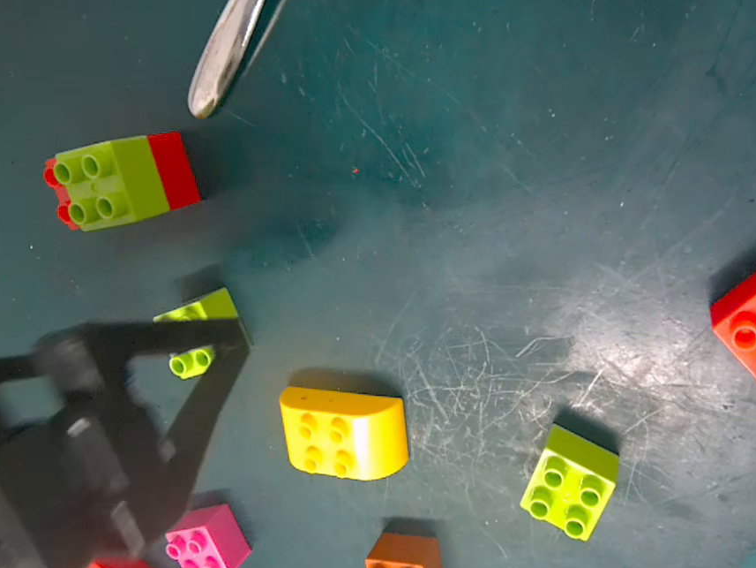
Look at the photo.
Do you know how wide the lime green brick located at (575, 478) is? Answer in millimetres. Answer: ~31mm.
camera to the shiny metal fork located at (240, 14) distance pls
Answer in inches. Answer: ~10in.
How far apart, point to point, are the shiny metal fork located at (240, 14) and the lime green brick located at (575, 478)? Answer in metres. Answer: ~0.22m.
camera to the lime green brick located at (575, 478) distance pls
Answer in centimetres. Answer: ~24cm.
